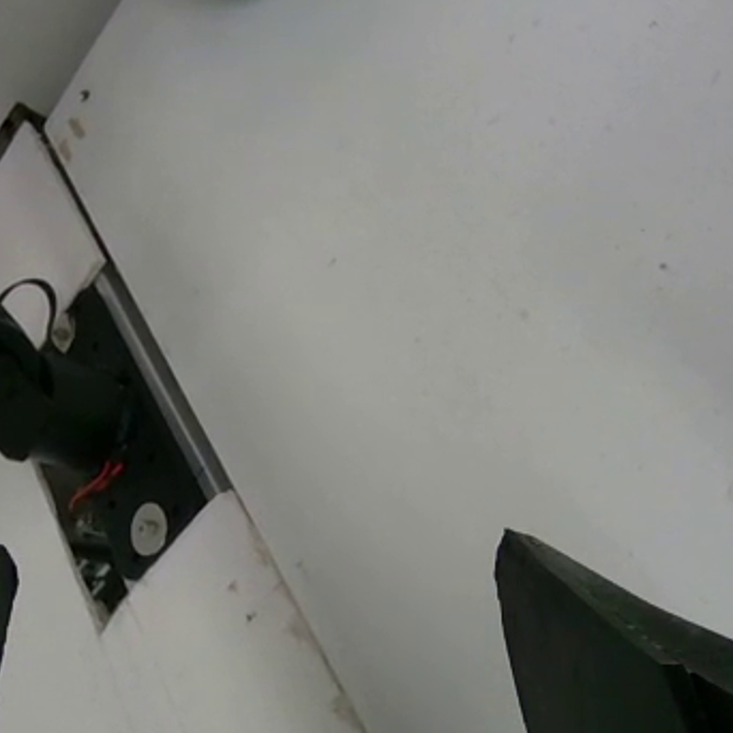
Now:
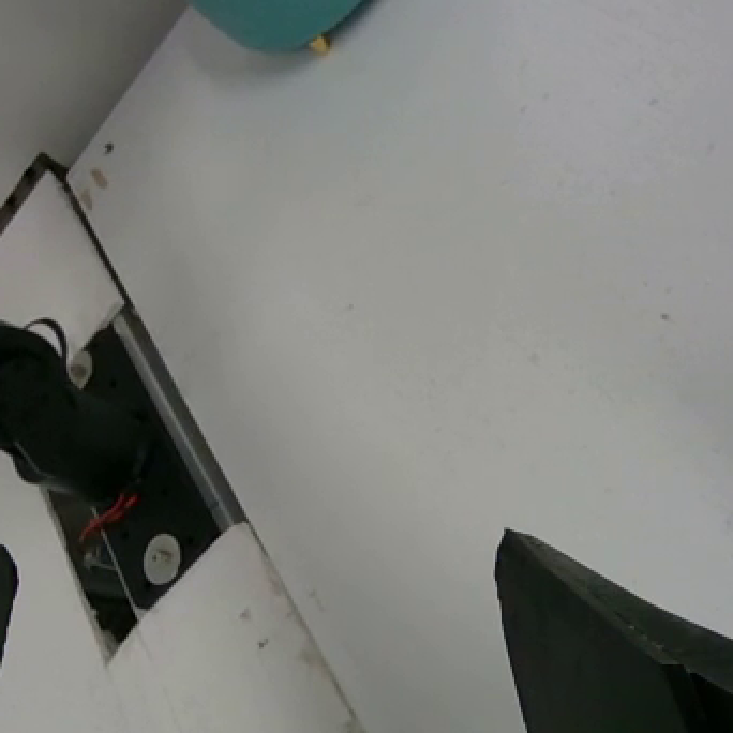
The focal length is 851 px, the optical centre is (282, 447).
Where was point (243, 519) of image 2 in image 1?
[229, 487]
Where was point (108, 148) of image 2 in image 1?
[84, 96]
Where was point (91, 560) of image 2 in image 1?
[82, 527]
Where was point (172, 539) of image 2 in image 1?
[158, 508]
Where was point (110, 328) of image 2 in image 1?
[92, 288]
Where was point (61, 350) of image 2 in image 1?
[48, 312]
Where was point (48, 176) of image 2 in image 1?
[25, 127]
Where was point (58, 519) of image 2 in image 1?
[49, 488]
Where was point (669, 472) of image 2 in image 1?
[667, 437]
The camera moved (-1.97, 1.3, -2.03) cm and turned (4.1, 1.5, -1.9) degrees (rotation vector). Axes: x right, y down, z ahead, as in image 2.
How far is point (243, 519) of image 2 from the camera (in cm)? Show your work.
Match in image 1: (229, 487)
Lens distortion: small
Without the rotation = (229, 487) rotated by (-4.1, -1.5, 1.9) degrees = (204, 546)
Disparity in x = 204 − 243 = -39 px
Pixels from centre = 204 − 282 = -78 px
Depth = (focal length × move right − pixels from centre × move ahead) ÷ disparity = (851 × (-1.97) − (-78) × (-2.03)) ÷ (-39) = (-1676.47 − 158.34) ÷ (-39) = -1834.81 ÷ (-39) = 47.0 cm
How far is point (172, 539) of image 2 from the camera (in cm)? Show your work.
Match in image 1: (158, 508)
Lens distortion: small
Without the rotation = (158, 508) rotated by (-4.1, -1.5, 1.9) degrees = (131, 565)
Disparity in x = 131 − 172 = -41 px
Pixels from centre = 131 − 282 = -151 px
Depth = (focal length × move right − pixels from centre × move ahead) ÷ disparity = (851 × (-1.97) − (-151) × (-2.03)) ÷ (-41) = (-1676.47 − 306.53) ÷ (-41) = -1983 ÷ (-41) = 48.4 cm
